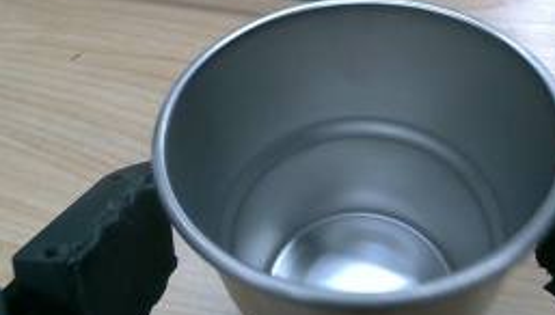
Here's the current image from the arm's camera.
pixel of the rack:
Not in frame
